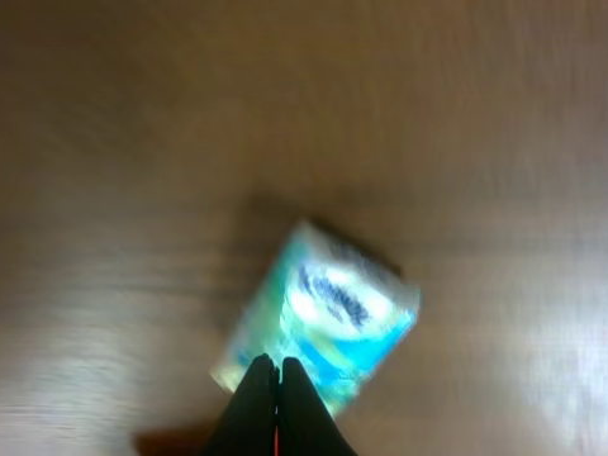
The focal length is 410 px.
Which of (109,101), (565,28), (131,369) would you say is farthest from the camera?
(131,369)

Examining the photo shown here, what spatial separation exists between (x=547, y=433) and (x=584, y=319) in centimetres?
5.5

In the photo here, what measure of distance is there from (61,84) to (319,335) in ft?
0.485

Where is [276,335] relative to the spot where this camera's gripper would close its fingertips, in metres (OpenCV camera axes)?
(-0.003, 0.005, 0.057)

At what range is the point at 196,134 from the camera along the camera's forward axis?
0.165 meters

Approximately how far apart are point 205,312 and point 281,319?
5.3cm

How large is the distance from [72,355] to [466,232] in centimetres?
19.7

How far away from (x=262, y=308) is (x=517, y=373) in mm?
110

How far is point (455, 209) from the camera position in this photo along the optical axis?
0.162m

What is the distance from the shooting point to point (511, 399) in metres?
0.180

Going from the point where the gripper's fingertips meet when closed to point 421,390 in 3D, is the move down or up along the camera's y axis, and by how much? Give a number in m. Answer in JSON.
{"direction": "down", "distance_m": 0.037}

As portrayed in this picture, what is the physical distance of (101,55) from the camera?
0.161 m

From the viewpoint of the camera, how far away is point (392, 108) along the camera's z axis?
154mm

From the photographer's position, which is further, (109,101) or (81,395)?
(81,395)

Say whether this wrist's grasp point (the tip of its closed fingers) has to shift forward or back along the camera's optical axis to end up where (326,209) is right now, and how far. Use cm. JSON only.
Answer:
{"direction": "forward", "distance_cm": 7.3}

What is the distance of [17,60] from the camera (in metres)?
0.165

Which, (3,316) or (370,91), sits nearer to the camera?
(370,91)

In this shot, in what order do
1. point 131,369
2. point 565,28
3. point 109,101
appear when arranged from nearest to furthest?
point 565,28 < point 109,101 < point 131,369

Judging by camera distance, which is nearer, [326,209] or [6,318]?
[326,209]

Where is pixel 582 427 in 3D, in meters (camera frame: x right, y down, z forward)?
(0.116, 0.084, 0.180)

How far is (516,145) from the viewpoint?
15.3 centimetres

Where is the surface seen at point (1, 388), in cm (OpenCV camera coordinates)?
(-16.9, 9.0, 21.6)

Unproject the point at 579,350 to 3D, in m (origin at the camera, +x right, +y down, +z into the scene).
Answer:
(0.110, 0.049, 0.171)

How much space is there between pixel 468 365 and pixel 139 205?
15.7cm

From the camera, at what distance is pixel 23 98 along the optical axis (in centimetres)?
16.9

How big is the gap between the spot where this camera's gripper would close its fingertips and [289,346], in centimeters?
5.8

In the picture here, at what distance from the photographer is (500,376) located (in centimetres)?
17.8
